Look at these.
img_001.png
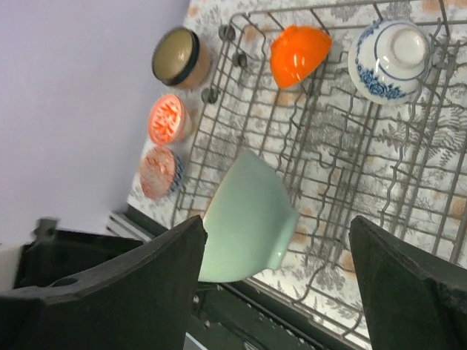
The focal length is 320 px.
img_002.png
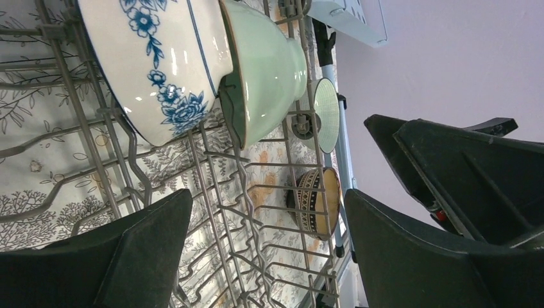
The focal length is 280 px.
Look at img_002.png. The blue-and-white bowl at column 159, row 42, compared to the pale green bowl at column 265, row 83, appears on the left side in the image.
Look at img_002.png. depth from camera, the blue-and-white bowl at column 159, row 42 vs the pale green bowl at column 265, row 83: closer
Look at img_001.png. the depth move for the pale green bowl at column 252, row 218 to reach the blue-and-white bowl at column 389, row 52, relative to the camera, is farther
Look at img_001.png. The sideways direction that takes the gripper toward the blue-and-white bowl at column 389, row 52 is right.
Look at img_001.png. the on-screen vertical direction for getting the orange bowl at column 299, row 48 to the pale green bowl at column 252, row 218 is down
